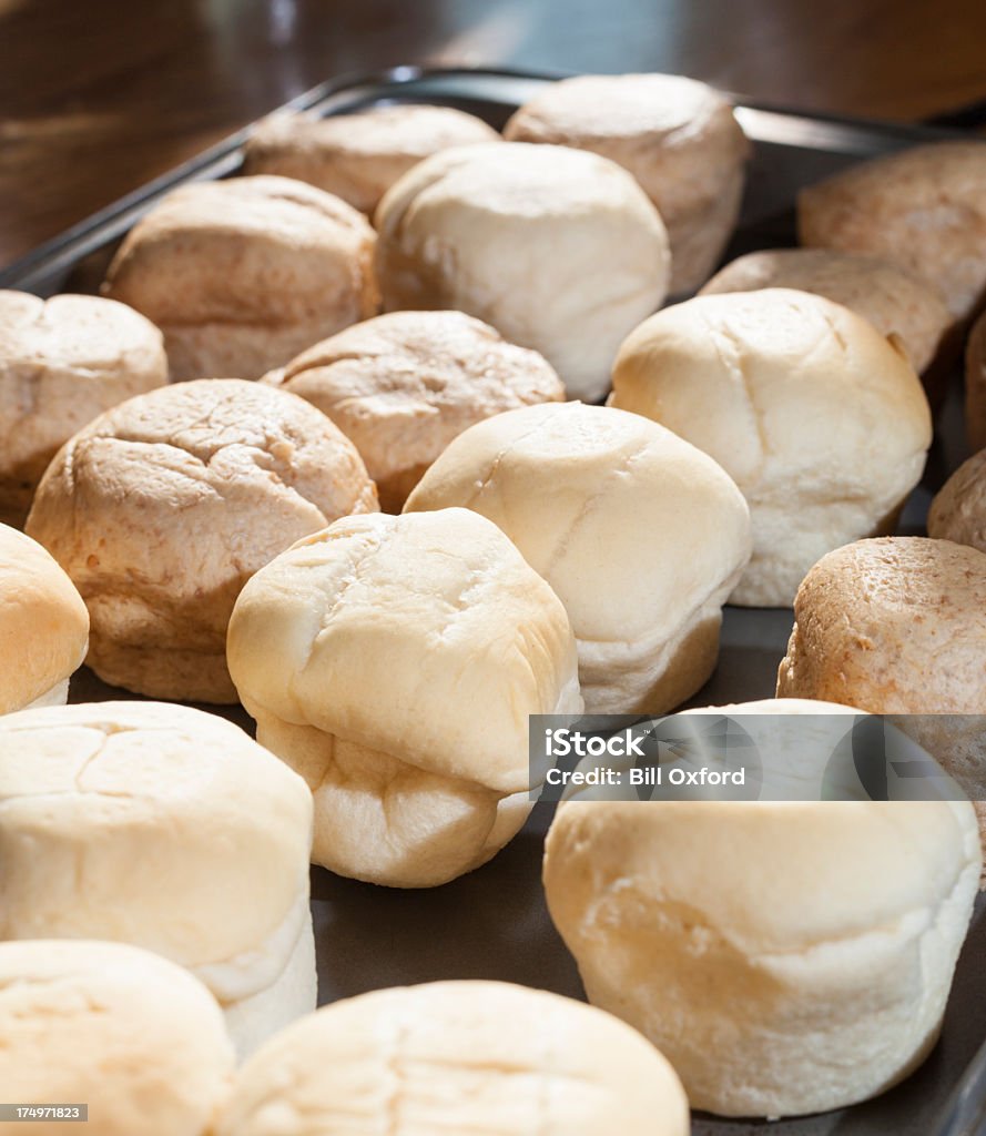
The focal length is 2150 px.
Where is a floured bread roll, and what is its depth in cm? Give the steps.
Pixel: (406, 687)
Edges: (378, 516), (433, 884)
Size in pixels = √((433 - 378)² + (884 - 516)²) = 372 px
Actual size ≈ 7.0 cm
Depth = focal length × actual size / size in pixels = 2150 × 7.0 / 372 = 40.5 cm
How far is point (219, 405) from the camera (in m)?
0.473
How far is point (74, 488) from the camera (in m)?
0.461
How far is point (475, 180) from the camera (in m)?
0.563
